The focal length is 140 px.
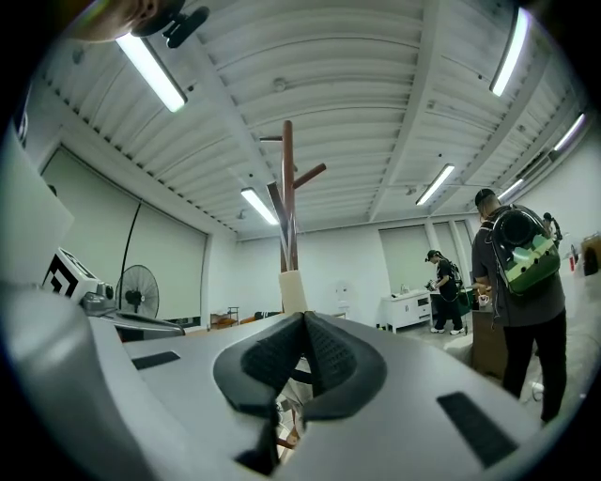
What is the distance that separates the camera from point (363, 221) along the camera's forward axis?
4361 mm

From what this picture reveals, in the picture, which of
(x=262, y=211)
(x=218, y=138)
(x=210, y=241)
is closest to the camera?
(x=218, y=138)

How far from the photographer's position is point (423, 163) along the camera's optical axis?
226.5 cm

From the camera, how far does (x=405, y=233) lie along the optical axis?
426.0 cm

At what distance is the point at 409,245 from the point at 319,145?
14.179ft

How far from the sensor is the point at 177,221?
9.957 feet

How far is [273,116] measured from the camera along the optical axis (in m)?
1.548

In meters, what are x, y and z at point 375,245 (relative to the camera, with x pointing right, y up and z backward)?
(2.398, -0.184, -4.314)

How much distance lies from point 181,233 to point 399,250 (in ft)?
21.636

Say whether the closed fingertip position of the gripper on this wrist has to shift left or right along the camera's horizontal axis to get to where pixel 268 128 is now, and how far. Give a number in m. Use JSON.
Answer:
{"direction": "left", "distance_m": 0.475}

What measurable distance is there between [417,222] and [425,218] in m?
0.429

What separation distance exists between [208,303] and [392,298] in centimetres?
530.3

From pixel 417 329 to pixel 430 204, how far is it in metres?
3.941

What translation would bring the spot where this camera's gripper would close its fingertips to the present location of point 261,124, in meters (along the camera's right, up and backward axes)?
(-0.556, 1.684, -1.531)

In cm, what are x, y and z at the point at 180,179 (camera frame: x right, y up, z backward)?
(-257.0, 128.2, -234.9)

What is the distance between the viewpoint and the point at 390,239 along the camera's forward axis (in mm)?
4315

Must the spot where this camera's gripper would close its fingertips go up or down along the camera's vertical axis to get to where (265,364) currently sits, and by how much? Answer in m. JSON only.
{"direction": "down", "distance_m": 0.044}

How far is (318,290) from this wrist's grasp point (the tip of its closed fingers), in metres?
4.494

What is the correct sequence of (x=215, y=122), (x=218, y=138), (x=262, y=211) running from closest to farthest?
(x=215, y=122)
(x=218, y=138)
(x=262, y=211)

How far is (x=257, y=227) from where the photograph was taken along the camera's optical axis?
485.4cm

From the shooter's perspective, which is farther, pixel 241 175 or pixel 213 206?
pixel 213 206

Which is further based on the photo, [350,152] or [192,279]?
[192,279]

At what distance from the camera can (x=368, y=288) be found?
3981mm

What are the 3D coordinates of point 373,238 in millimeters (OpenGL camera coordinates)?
(2373, 62, -4397)

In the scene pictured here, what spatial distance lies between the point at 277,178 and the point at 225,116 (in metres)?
1.508

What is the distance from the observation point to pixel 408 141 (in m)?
1.581

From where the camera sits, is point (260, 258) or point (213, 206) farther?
point (260, 258)
